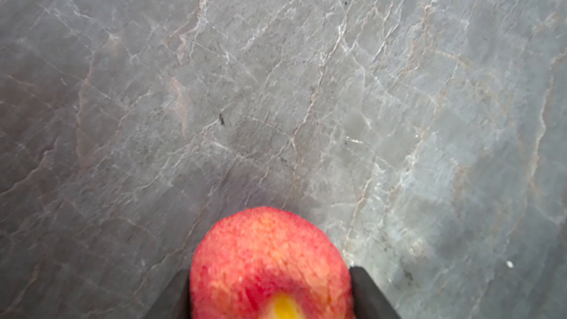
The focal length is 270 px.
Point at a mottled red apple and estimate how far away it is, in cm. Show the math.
Location: (272, 300)
Edges: (191, 291), (351, 291)
Apparent span = 351 − 191 = 160 px
True span ≈ 4.9 cm
Depth = focal length × true span / apparent span = 270 × 4.9 / 160 = 8.3 cm
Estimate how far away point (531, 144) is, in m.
0.14
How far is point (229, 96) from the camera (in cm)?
13.7
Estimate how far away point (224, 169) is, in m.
0.13
